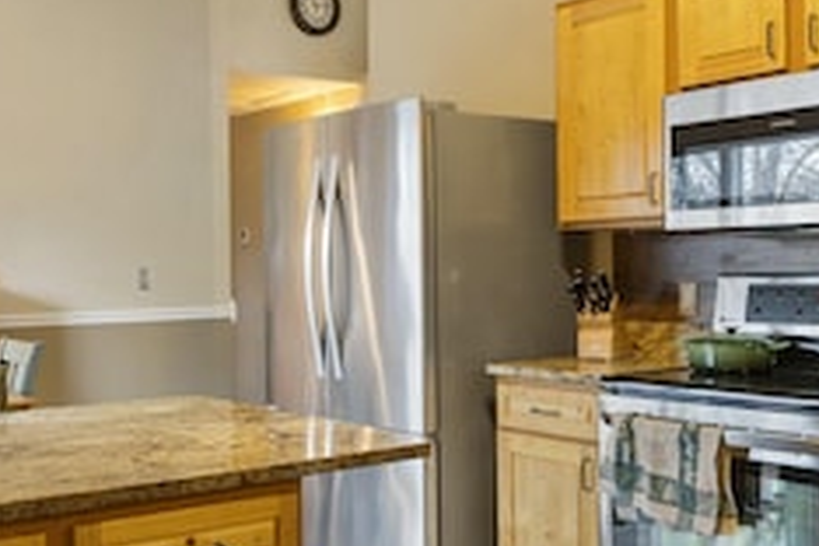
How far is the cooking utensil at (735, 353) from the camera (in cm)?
303.9
